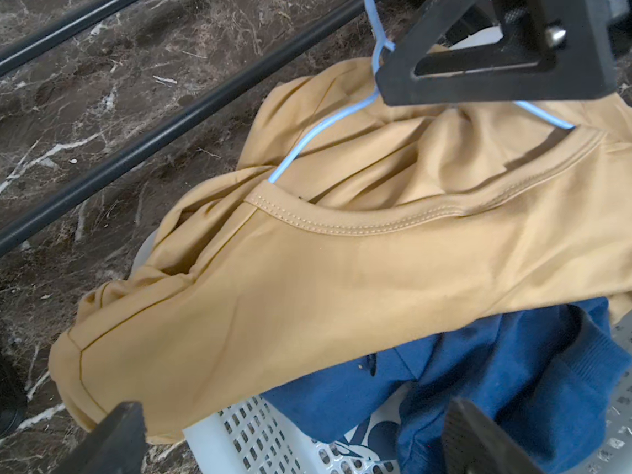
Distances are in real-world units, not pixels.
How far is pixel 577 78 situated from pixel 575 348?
0.416 feet

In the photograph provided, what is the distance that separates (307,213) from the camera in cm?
19.1

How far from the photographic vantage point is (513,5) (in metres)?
0.138

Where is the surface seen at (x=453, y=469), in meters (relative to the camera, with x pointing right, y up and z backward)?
(0.033, -0.053, -0.096)

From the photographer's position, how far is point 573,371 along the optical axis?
0.187 meters

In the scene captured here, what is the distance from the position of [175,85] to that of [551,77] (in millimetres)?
348

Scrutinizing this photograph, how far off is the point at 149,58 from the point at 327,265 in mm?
331

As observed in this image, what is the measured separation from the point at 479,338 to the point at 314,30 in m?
0.307

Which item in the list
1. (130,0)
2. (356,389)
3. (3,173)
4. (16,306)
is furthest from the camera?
(130,0)

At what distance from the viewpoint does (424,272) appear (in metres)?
0.180

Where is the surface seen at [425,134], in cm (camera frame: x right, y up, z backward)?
(6.2, 5.5, -21.2)

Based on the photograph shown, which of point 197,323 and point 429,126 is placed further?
point 429,126

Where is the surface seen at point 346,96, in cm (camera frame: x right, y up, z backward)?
(1.8, 7.9, -21.8)

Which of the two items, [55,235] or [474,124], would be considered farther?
[55,235]

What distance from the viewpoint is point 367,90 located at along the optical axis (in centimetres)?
22.1

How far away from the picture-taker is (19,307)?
30.4cm

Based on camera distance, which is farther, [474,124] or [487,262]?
[474,124]

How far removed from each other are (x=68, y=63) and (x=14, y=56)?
0.156ft

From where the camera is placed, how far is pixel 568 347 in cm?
20.0

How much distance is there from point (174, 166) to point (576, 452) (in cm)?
34.4

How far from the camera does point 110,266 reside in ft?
1.050

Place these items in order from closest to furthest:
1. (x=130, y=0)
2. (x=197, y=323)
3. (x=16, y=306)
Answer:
(x=197, y=323)
(x=16, y=306)
(x=130, y=0)

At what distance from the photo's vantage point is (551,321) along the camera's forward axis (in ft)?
0.674
